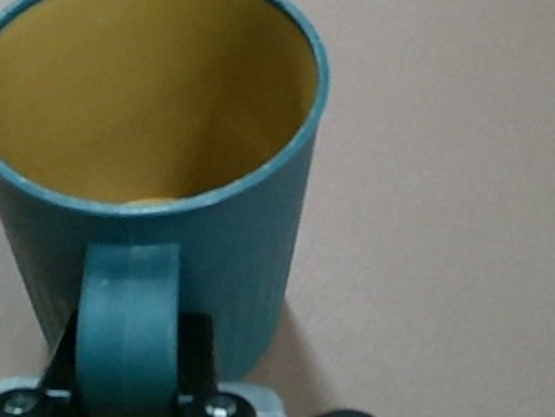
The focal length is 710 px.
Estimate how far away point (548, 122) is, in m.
0.27
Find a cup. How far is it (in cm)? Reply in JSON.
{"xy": [144, 98], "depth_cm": 19.6}
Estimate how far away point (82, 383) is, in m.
0.12
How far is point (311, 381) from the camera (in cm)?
20.3
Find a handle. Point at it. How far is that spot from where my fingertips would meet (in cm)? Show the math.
Where the fingertips would meet: at (139, 380), depth: about 16.4 cm
Handle: at (127, 314), depth: about 11.9 cm
Ahead = object depth - fingertip depth = 11.9 - 16.4 = -4.5 cm
Right of the fingertips: about 0.1 cm
Down from the fingertips: about -2.8 cm
Total distance = sqrt(ahead^2 + right^2 + down^2) = sqrt((-4.5)^2 + 0.1^2 + (-2.8)^2) = 5.3 cm
